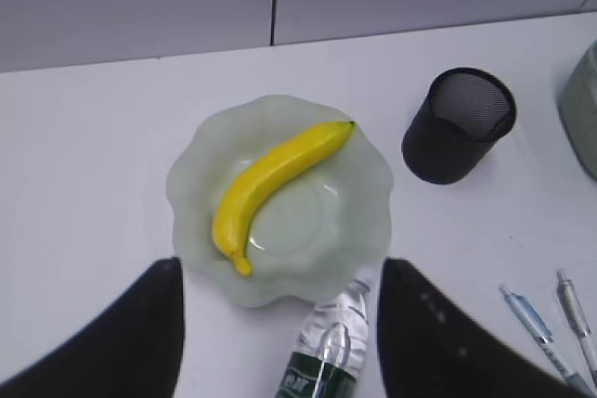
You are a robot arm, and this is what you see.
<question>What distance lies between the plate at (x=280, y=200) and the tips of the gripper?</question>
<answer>0.43 m</answer>
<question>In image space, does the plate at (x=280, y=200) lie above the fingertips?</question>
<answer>yes</answer>
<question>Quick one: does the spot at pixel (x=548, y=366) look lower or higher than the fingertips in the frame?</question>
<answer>lower</answer>
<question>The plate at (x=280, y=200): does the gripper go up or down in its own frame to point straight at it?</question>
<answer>down</answer>
